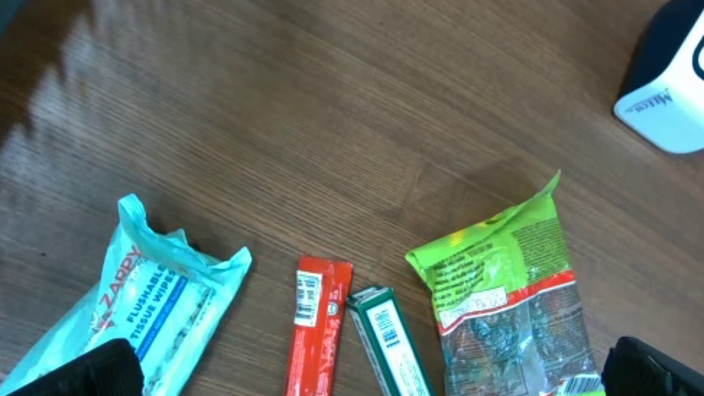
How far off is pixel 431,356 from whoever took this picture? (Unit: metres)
Estimated at 0.321 metres.
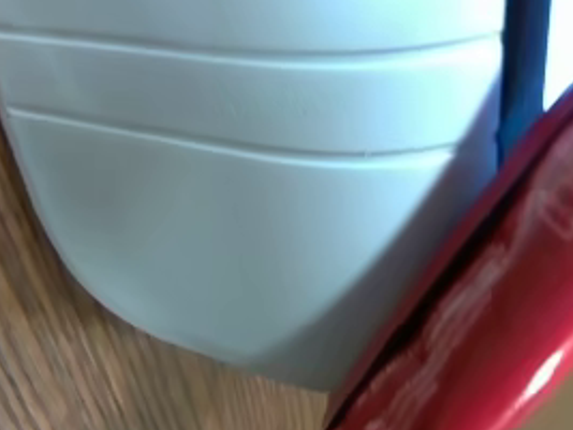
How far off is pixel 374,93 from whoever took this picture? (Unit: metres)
Estimated at 0.061 metres.
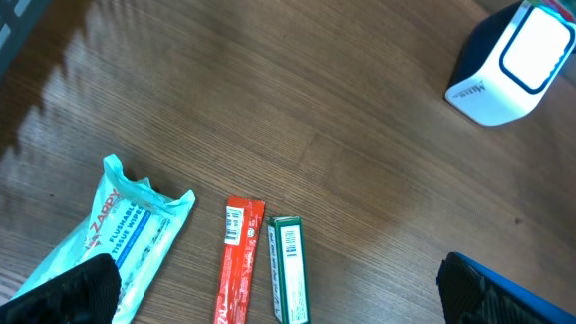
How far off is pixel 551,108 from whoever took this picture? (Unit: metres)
Estimated at 0.477 metres.
